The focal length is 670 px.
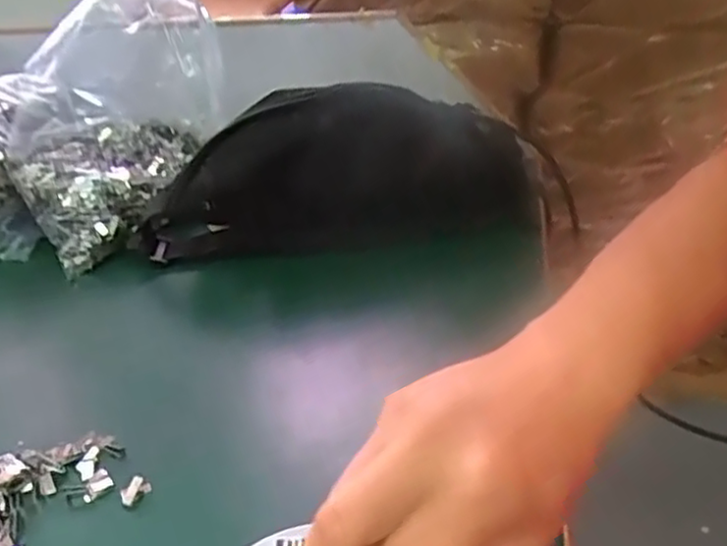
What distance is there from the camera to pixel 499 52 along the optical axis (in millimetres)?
1228

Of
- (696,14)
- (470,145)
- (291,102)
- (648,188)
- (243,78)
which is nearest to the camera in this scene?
(291,102)

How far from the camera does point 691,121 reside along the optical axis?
125.3 centimetres

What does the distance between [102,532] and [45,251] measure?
288mm

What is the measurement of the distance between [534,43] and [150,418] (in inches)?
39.98

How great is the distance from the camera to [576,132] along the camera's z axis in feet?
4.183

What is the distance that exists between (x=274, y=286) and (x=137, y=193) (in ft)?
0.433

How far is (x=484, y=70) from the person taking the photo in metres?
1.220

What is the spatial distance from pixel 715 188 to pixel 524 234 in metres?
0.254

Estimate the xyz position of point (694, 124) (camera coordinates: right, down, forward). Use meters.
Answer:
(0.616, -0.278, 1.255)

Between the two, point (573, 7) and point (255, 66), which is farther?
point (573, 7)

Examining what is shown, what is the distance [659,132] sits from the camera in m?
1.267

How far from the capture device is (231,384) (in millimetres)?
573

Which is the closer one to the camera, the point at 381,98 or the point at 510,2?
the point at 381,98

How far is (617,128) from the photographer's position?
1.273 metres

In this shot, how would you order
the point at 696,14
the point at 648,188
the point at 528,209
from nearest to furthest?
the point at 528,209
the point at 696,14
the point at 648,188

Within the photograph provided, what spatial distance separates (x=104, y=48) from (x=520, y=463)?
0.480 m

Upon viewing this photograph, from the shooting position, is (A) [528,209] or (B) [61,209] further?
(A) [528,209]

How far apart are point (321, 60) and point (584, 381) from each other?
2.372 ft

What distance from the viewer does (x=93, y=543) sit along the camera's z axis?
0.314 metres

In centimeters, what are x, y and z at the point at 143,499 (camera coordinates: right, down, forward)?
(-10.9, 11.3, 33.5)

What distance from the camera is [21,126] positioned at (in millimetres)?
558

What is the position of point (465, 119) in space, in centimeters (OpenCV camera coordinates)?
(8.1, -12.3, 53.9)
